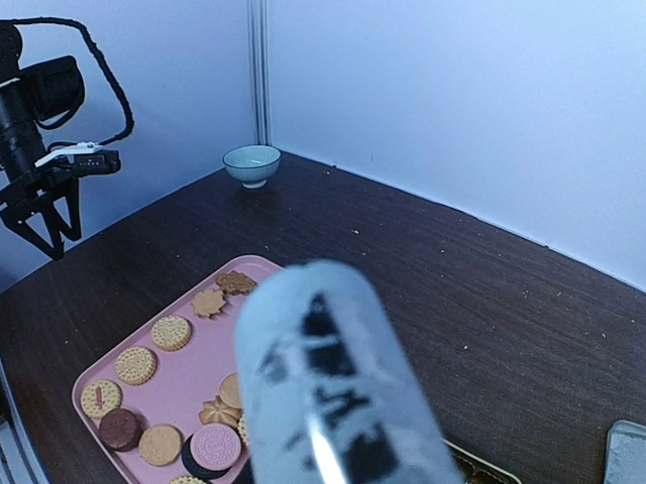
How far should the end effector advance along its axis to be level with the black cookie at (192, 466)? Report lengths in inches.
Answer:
Around 2.8 inches forward.
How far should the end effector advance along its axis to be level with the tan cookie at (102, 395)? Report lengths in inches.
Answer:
Around 4.9 inches forward.
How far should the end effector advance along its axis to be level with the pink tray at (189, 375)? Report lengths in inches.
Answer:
Around 6.8 inches forward.
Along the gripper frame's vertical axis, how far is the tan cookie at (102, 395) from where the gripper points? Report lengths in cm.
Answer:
Go 17.3 centimetres down.
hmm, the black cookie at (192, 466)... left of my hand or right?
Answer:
Going by the photo, left.
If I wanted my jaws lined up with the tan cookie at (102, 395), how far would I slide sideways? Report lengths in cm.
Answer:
About 23.7 centimetres left, I think.
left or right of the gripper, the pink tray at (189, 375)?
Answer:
Left, as far as I can tell.
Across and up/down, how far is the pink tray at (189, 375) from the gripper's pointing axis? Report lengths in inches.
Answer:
Move 5.8 inches left and 6.7 inches down.
